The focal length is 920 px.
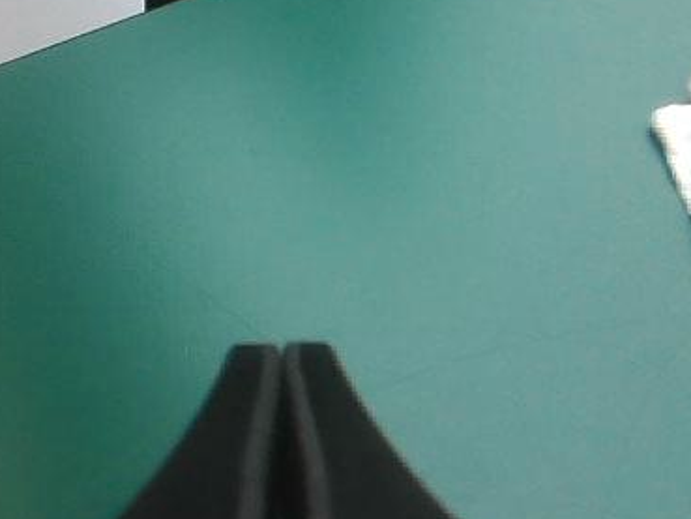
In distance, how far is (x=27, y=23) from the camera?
1947 millimetres

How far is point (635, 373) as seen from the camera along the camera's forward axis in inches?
20.81

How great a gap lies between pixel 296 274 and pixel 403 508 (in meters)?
0.499

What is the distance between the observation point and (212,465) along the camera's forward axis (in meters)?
0.088

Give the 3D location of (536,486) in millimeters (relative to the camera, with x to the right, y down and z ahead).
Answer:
(97, 115, 501)

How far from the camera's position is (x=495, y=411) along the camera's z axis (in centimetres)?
52.4

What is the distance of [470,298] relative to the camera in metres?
0.560

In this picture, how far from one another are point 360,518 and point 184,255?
0.528 m

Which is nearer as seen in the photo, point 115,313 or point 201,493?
point 201,493

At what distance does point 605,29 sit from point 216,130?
0.285 meters

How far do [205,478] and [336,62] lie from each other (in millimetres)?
608

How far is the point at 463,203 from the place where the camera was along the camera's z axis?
59.6cm

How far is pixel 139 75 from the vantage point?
0.685 meters

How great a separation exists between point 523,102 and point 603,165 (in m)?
0.072

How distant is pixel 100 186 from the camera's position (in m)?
0.633

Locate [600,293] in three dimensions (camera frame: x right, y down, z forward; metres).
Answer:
(0.146, 0.018, 0.554)

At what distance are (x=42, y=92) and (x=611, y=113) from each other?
0.413 m

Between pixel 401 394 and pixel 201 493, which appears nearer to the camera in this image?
pixel 201 493

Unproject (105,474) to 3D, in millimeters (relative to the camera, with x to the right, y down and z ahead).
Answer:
(-135, 120, 527)

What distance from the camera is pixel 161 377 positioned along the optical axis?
1.818ft
